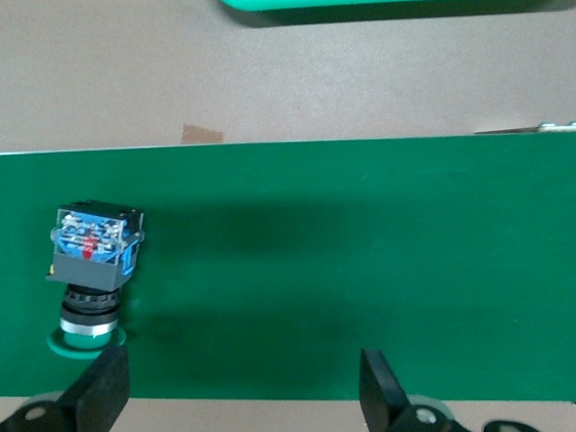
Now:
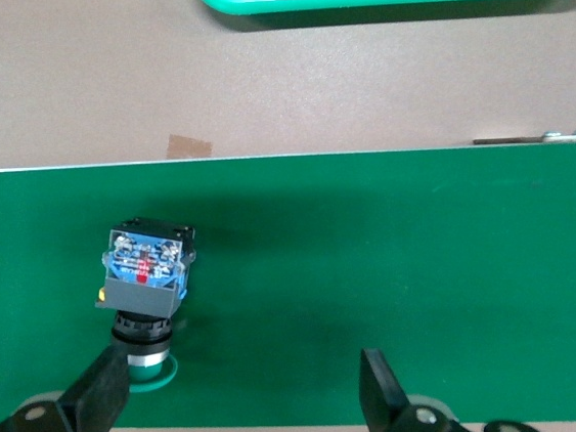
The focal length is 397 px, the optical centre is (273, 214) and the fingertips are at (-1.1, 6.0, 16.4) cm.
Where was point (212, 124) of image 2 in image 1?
[224, 115]
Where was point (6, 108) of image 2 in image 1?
[32, 98]
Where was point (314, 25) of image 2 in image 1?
[323, 21]
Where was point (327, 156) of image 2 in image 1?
[317, 143]
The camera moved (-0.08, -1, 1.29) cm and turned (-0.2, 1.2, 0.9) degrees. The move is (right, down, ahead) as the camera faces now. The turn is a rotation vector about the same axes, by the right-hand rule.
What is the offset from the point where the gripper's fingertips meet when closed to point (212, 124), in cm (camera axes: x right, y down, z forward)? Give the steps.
In image 1: (224, 115)
Lens distortion: small
Corrected for the turn = (224, 115) rotated by (0.2, -1.2, -0.9) degrees = (214, 114)
Disparity in y = 114 - 124 = -10 px
Pixels from centre = 114 - 214 = -100 px
Depth = (focal length * move down - pixels from centre * move ahead) / disparity = (397 * (-1) - (-100) * 1.29) / (-10) = (-397 - (-129)) / (-10) = -268 / (-10) = 26.8 cm
Right of the camera = (x - centre x) * depth / focal length = (212 - 273) * 26.8 / 397 = -4.1 cm
Down from the camera = (y - centre y) * depth / focal length = (124 - 214) * 26.8 / 397 = -6.1 cm
From the fingertips = (right, down, depth) - fingertips = (-4.1, -6.1, 26.8) - (-1.1, 6.0, 16.4) = (-3.0, -12.1, 10.4) cm
Between the fingers? no
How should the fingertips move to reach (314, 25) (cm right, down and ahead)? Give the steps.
In image 1: (323, 21)
Lens distortion: small
Corrected for the turn = (323, 21) rotated by (0.2, -1.2, -0.9) degrees = (312, 19)
Disparity in y = 19 - 25 = -6 px, too small to triangulate
Estimated depth ≈ 24.7 cm
Right of the camera = (x - centre x) * depth / focal length = (314 - 273) * 24.7 / 397 = 2.6 cm
Down from the camera = (y - centre y) * depth / focal length = (25 - 214) * 24.7 / 397 = -11.8 cm
From the fingertips = (right, down, depth) - fingertips = (2.6, -11.8, 24.7) - (-1.1, 6.0, 16.4) = (3.7, -17.8, 8.3) cm
Between the fingers? no
